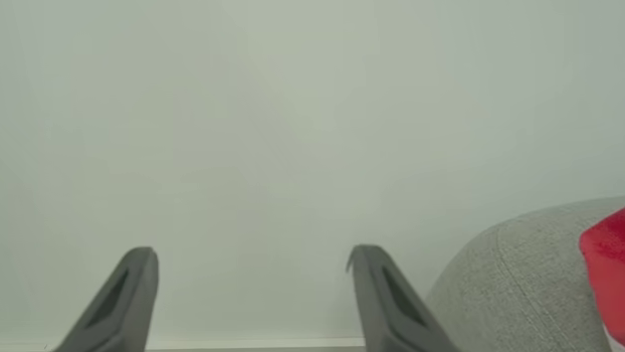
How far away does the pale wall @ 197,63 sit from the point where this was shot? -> about 39.3 centimeters
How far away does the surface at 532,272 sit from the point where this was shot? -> about 25.6 centimeters
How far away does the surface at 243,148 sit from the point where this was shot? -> about 42.6 centimeters
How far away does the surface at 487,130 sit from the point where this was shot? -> about 43.5 centimeters
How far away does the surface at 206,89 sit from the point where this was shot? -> about 40.2 centimeters
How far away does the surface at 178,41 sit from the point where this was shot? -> about 38.5 centimeters
